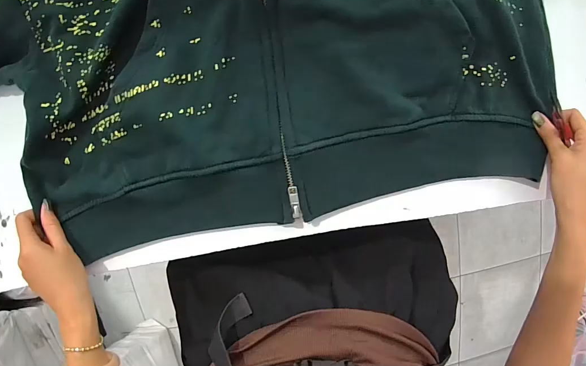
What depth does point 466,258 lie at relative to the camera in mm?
1136

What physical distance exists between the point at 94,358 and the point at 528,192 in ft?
1.61

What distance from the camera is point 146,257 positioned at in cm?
33.3

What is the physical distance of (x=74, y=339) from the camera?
0.26 meters

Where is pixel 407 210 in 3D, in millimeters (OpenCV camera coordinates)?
(111, 25, 324)

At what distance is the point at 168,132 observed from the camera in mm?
306

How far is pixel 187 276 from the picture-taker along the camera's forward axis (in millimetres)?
400

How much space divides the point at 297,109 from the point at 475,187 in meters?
0.19

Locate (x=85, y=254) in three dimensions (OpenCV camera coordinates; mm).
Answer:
(-223, 68, 320)

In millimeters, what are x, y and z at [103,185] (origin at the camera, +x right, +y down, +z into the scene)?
(-186, -4, 309)

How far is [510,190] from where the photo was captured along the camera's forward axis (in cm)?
32.2

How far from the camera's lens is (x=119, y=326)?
1.14 m

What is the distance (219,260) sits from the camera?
0.37 meters

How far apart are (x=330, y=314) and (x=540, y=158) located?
283 mm

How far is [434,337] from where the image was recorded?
0.36 m

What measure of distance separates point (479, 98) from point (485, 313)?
1.17m
